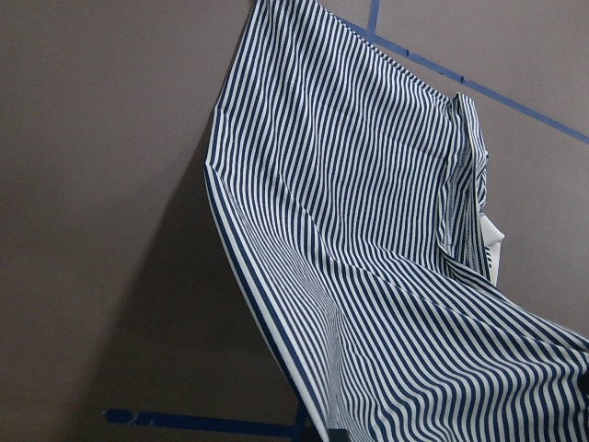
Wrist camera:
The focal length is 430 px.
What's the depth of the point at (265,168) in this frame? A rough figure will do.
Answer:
38 cm
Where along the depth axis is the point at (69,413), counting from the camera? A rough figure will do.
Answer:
31 cm
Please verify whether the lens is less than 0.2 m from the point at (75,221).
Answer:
no
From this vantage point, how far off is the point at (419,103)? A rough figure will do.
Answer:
46 cm
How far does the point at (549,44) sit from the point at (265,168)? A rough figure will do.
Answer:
46 cm
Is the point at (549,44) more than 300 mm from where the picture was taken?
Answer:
yes
